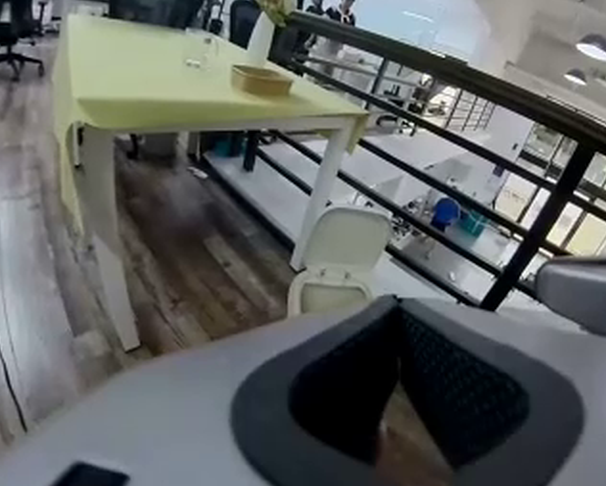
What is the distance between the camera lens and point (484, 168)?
5.77 meters

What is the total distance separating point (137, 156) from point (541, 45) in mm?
6932

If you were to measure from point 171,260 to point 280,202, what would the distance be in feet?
1.93

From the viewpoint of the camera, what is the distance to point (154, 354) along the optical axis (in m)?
0.92

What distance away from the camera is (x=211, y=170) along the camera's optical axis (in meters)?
1.77

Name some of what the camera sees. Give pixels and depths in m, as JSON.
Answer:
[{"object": "bin", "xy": [338, 256], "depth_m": 0.743}]

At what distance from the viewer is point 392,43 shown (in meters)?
0.80

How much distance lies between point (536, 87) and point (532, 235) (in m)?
6.39

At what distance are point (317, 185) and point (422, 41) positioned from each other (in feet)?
15.67

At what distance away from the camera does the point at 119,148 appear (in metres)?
1.68

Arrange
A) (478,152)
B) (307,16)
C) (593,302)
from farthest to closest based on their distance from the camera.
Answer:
(307,16) > (478,152) > (593,302)

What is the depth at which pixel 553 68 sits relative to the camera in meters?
3.71

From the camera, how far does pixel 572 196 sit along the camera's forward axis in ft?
1.99

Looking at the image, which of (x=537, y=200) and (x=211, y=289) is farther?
(x=537, y=200)

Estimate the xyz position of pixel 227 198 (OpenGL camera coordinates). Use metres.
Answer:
(-0.414, 0.226, -1.609)

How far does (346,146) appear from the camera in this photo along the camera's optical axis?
0.97 m

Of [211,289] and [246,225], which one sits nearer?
[211,289]

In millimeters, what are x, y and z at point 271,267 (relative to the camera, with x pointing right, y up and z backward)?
(-136, -108, -1312)
